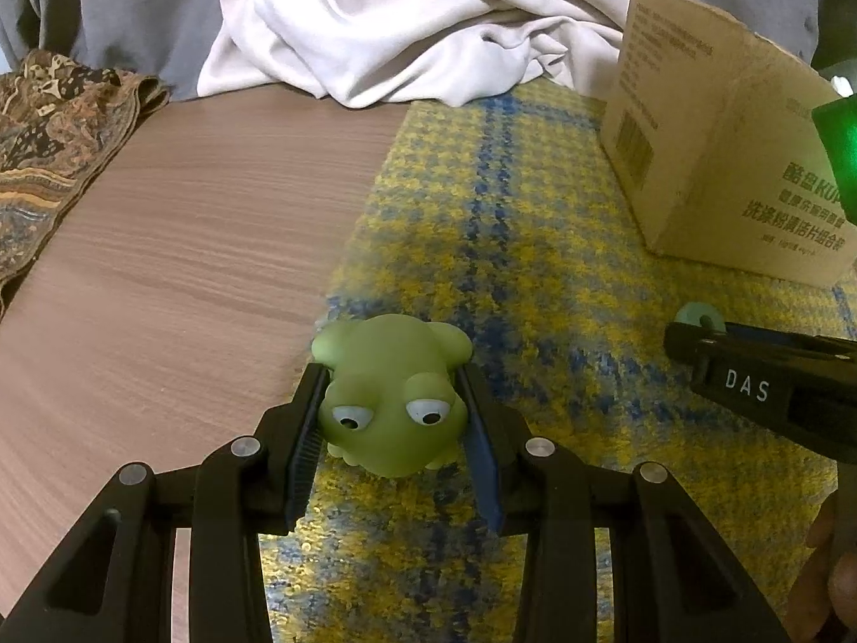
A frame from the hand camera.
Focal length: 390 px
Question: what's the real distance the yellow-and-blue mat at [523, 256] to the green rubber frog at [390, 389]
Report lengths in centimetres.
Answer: 14.4 centimetres

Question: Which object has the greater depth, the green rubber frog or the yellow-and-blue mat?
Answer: the yellow-and-blue mat

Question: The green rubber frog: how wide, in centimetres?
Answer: 3.1 centimetres

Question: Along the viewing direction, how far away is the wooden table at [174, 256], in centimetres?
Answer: 22.6 centimetres

